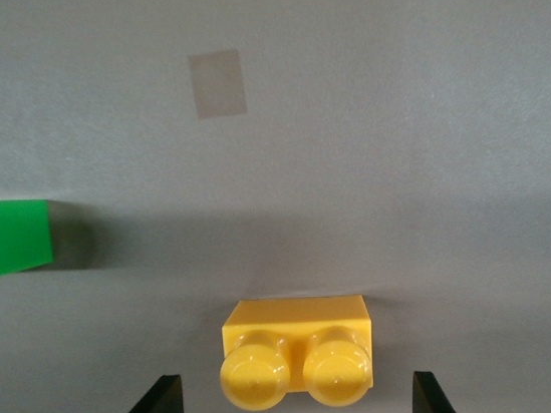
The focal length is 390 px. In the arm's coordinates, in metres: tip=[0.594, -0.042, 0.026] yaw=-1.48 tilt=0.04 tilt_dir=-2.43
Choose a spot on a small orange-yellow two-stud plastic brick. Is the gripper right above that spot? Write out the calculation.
Small orange-yellow two-stud plastic brick: at (298, 352)
Where the gripper would land: (299, 380)
Error right in the picture ~ -0.001 m
Error up in the picture ~ 0.014 m
Picture right, in the arm's axes = (cos(yaw), sin(yaw)) = (cos(-1.48), sin(-1.48)) = (0.091, -0.996)
Picture up, in the arm's axes = (-sin(yaw), cos(yaw)) = (0.996, 0.091)
Move = error right * picture right + error up * picture up = -0.001 * (0.091, -0.996) + 0.014 * (0.996, 0.091) = (0.014, 0.002) m
Target = tip + move = (0.594, -0.042) + (0.014, 0.002) = (0.608, -0.040) m
Length of the move = sqrt(0.014**2 + 0.002**2) = 0.014 m
Lined up (within 0.02 m)? 0.014 < 0.02, so yes
